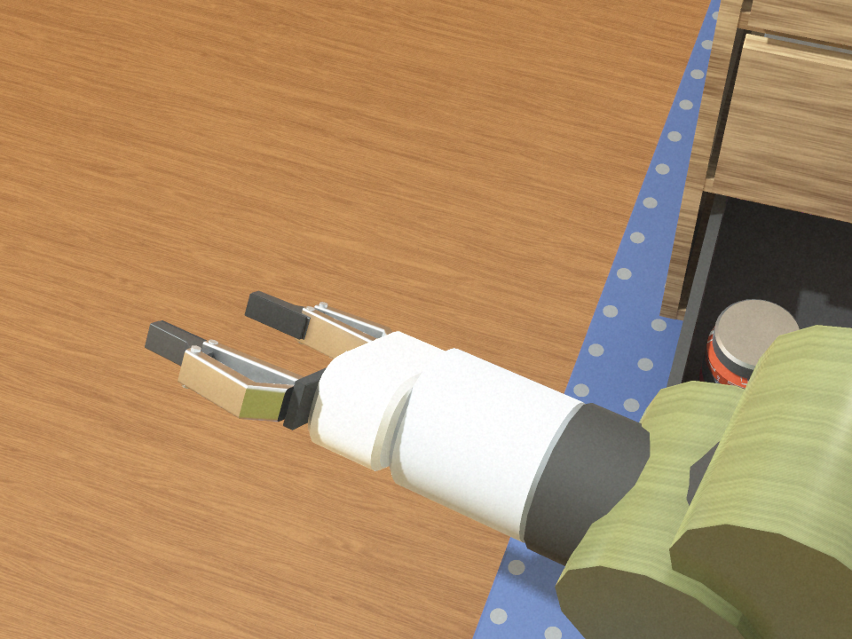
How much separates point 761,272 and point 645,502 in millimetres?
512

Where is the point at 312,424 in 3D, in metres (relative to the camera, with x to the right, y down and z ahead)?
(-0.052, 0.048, 0.698)

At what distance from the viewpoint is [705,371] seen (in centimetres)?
98.9

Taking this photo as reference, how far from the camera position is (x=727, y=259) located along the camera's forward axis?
112.6cm

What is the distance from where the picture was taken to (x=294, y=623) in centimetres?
191.3

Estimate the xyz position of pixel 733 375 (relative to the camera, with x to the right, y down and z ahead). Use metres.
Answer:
(0.196, 0.036, 0.963)

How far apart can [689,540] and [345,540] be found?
1416 mm

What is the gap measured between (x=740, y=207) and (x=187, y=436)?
3.636ft

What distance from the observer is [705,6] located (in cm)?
255.6

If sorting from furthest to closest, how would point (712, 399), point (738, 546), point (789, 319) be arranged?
point (789, 319)
point (712, 399)
point (738, 546)

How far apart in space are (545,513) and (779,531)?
134 mm

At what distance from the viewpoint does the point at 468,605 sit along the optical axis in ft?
6.31

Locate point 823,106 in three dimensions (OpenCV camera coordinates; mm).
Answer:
(233, -125, 889)

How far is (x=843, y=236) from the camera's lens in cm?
113.7

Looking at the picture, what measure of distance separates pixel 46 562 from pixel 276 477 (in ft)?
1.04

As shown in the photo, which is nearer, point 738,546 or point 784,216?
point 738,546

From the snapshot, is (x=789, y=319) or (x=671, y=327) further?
(x=671, y=327)

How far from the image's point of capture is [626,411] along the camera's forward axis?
106.8 cm

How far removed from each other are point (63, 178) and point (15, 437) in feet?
1.53

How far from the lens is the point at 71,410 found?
210.2 cm

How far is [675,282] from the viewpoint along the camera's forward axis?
107.9cm

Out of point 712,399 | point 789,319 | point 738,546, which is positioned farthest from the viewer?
point 789,319
